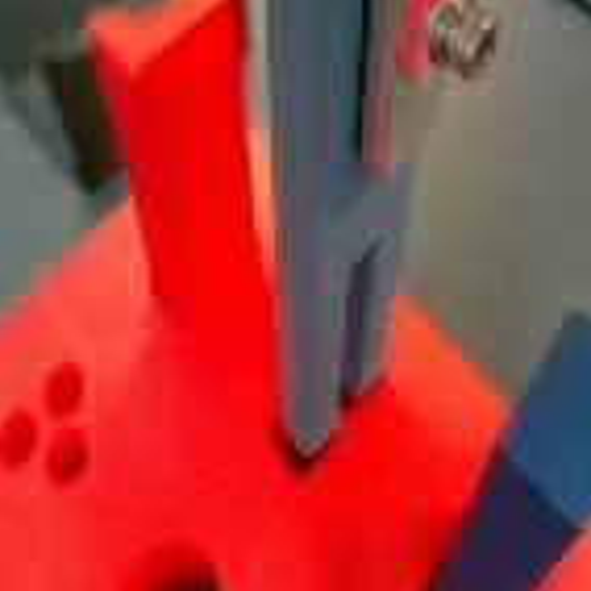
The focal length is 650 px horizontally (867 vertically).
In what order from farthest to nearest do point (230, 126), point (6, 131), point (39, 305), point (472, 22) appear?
point (6, 131) → point (39, 305) → point (230, 126) → point (472, 22)

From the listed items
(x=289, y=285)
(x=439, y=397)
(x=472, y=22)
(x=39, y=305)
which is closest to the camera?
(x=472, y=22)

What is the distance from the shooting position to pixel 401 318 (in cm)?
25.6

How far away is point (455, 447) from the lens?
0.235 metres

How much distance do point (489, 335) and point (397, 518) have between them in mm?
110

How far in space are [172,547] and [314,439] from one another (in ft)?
0.183

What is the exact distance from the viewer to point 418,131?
5.79 inches

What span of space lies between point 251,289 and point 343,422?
0.056 m

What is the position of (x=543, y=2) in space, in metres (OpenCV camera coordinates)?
(0.158, -0.141, 0.401)

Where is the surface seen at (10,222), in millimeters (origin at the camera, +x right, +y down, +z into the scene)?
(-149, -29, 343)

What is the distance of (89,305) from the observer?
0.263 meters

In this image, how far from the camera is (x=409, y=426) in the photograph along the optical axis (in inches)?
9.41

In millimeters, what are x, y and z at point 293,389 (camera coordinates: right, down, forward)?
(0, 22, 206)

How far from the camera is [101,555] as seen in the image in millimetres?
224

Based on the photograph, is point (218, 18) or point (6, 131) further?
point (6, 131)

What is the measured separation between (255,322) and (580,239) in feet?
0.588

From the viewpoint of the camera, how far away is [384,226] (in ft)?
0.599

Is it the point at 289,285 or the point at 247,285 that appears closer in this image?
the point at 289,285

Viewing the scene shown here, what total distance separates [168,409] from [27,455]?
0.182 ft

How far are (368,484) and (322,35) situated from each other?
14.0 centimetres

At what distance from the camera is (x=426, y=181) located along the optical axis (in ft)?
1.139

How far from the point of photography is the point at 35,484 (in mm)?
234

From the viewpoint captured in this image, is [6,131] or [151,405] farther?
[6,131]
